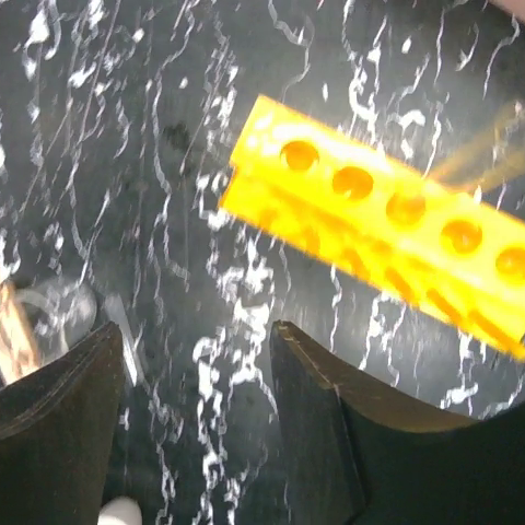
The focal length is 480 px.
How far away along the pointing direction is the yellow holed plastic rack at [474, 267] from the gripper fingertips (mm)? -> approx. 78 mm
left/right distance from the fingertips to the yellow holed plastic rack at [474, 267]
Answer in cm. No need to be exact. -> 15 cm right
